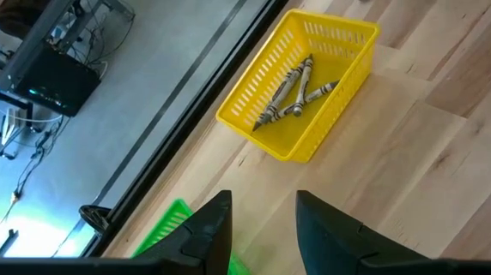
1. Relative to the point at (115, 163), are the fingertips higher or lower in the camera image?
Lower
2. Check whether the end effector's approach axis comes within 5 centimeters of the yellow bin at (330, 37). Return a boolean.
False
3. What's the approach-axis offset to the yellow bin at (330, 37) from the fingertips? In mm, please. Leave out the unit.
229
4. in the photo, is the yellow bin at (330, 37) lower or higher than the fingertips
Higher
